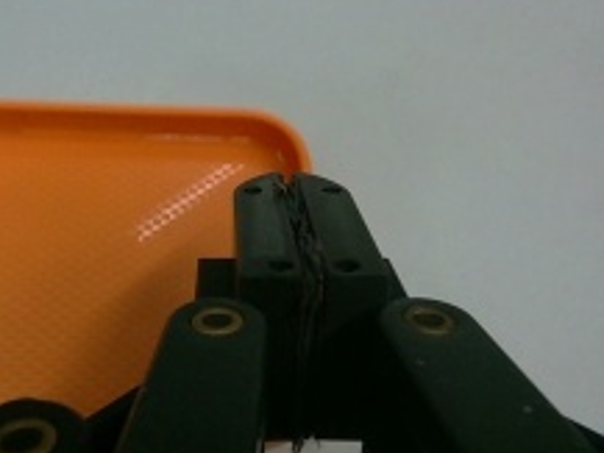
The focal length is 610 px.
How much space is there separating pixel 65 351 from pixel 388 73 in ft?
0.37

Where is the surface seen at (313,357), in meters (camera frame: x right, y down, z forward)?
(0.001, 0.016, 0.077)

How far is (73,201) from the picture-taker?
132 millimetres

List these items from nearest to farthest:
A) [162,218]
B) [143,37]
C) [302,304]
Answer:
[302,304]
[162,218]
[143,37]

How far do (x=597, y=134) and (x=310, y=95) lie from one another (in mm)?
79

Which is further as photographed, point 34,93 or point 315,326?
point 34,93

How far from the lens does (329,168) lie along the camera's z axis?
15.2 centimetres

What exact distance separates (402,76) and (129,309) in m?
0.10

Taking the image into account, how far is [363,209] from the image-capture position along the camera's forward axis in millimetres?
147

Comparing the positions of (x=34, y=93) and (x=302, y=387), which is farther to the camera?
(x=34, y=93)

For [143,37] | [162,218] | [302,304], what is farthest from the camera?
[143,37]

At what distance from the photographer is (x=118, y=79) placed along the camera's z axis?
15.4 centimetres

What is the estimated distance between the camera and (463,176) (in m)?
0.16

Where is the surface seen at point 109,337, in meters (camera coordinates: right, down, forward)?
(-0.039, 0.022, 0.119)

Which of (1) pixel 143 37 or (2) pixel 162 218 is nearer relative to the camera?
(2) pixel 162 218

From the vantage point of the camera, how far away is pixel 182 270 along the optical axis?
129 millimetres

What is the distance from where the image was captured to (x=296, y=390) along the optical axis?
0.255ft

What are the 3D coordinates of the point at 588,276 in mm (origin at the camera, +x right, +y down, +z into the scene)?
(66, 12, 150)

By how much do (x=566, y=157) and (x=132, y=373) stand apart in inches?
4.89

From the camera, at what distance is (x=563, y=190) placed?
162 mm

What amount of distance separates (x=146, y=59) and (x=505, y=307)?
0.11m

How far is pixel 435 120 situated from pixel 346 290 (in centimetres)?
10.2

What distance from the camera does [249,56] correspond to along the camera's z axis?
16.6 centimetres
